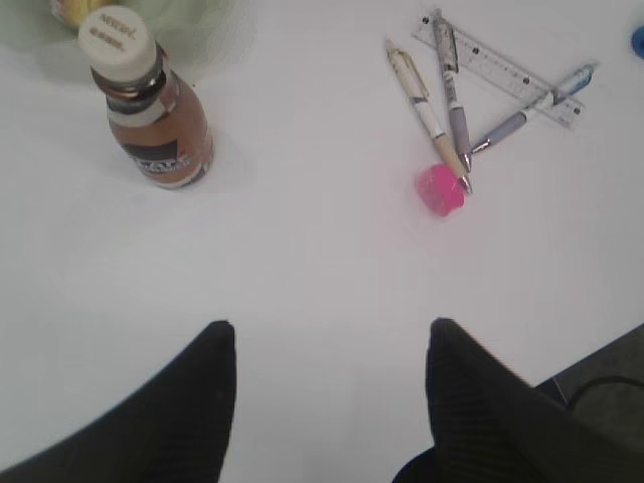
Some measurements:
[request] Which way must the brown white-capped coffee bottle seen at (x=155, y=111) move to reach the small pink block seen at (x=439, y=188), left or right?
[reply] Right
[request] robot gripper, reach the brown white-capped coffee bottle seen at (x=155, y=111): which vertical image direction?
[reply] Up
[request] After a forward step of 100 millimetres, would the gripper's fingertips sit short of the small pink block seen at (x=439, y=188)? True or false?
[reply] True
